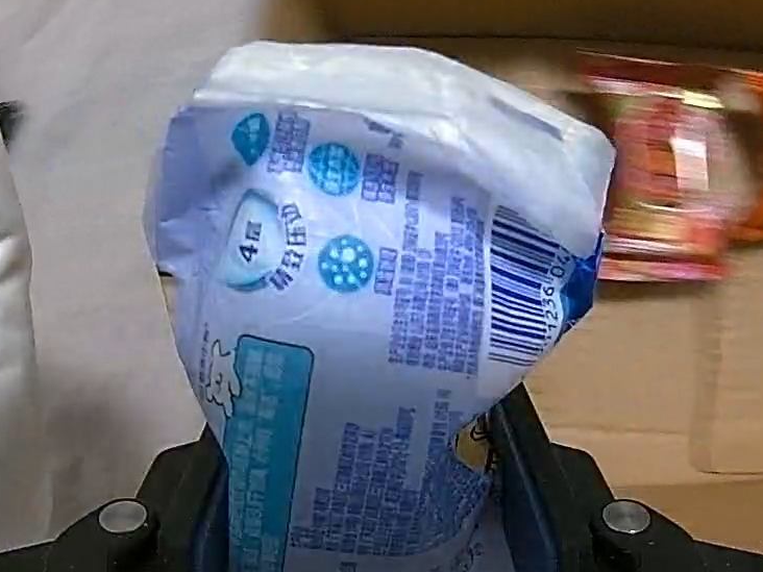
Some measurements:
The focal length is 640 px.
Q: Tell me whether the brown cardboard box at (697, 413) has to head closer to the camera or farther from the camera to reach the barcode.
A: closer
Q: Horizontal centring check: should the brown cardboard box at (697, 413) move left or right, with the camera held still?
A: left
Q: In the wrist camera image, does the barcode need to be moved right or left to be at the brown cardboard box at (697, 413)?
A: right
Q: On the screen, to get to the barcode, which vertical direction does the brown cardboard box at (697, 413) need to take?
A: up
